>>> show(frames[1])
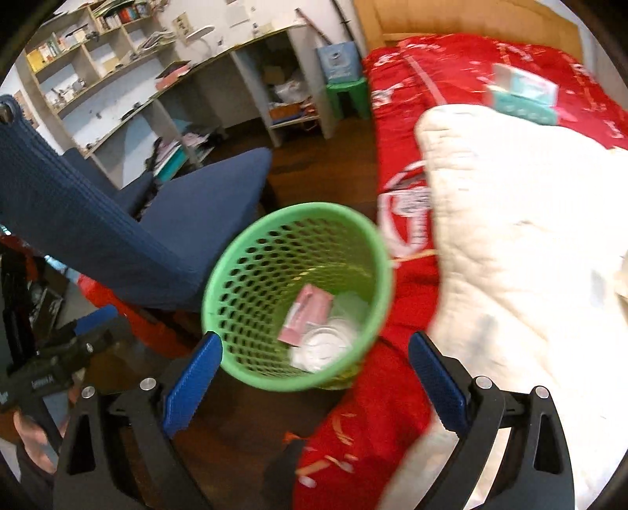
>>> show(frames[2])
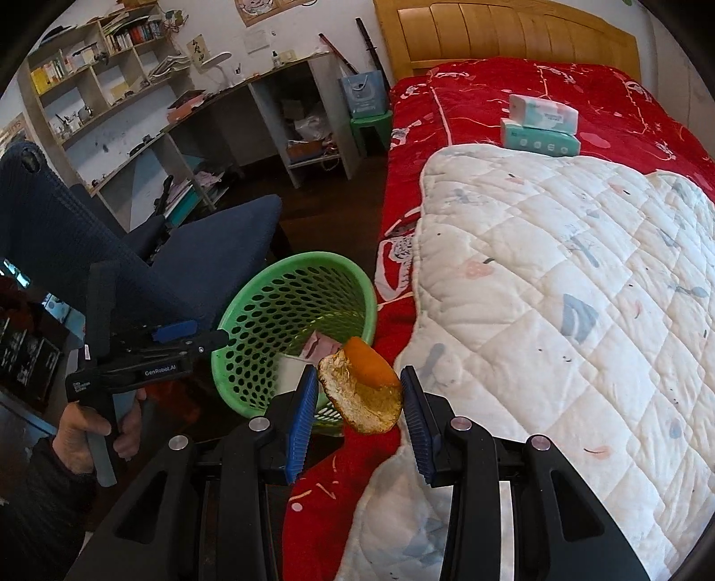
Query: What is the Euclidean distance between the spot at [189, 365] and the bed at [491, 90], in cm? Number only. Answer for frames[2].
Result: 111.2
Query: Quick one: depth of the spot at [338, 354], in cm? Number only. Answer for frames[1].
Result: 42.1
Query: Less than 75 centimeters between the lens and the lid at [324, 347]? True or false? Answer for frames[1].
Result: true
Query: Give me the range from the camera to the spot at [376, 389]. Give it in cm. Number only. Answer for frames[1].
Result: 20.1
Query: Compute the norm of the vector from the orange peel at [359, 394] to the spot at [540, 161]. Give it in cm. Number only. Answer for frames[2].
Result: 43.9
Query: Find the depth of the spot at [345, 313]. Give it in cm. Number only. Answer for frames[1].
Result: 48.8
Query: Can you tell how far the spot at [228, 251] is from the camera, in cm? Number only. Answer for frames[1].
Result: 37.7
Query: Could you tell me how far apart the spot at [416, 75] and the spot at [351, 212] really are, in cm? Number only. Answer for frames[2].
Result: 93.2
